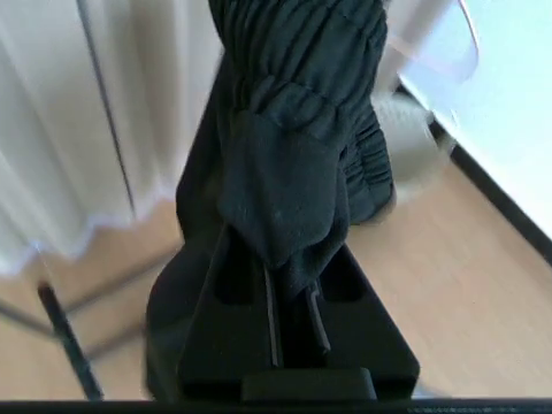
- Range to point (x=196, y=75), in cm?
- Approx. 90.4 cm
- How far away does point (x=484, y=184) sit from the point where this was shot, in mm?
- Approx. 1704 mm
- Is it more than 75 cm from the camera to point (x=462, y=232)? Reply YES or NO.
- YES
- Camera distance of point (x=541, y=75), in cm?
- Approx. 135.0 cm
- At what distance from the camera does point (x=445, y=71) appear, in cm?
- Approx. 161.7 cm
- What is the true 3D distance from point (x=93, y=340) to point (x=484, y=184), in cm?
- Approx. 167.5 cm
